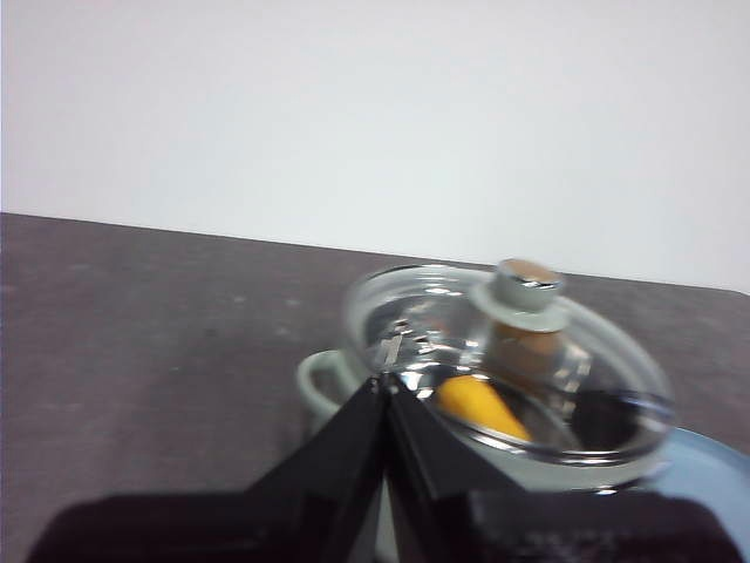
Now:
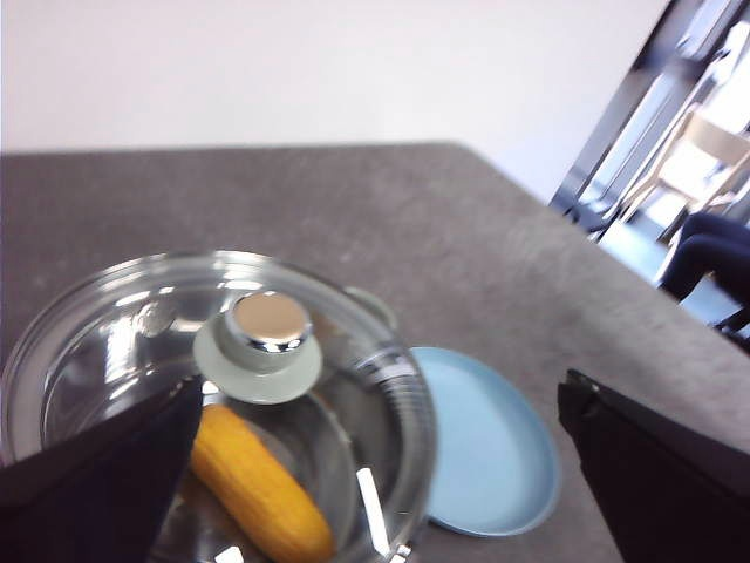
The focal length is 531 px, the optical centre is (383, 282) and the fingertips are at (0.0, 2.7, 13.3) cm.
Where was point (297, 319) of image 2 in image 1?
[553, 277]
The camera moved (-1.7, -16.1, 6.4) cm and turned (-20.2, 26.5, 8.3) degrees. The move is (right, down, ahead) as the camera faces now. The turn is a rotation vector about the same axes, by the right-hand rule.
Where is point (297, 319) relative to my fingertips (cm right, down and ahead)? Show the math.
Match in image 1: (553, 277)
Lens distortion: small
Without the rotation = (553, 277) rotated by (20.2, -26.5, -8.3) degrees = (286, 74)
Disparity in y = 74 - 319 = -245 px
Pixels from centre = 74 - 282 = -208 px
Depth = (focal length · move down - pixels from centre · move ahead) / disparity = (531 · (-16.1) - (-208) · 6.4) / (-245) = (-8549.1 - (-1331.2)) / (-245) = -7217.9 / (-245) = 29.5 cm
Right of the camera = (x - centre x) · depth / focal length = (297 - 383) · 29.5 / 531 = -4.8 cm
Down from the camera = (y - centre y) · depth / focal length = (319 - 282) · 29.5 / 531 = 2.1 cm
From the fingertips = (right, down, depth) - fingertips = (-4.8, 2.1, 29.5) - (0.0, 2.7, 13.3) = (-4.8, -0.6, 16.2) cm
Would the fingertips close on that exact spot? no
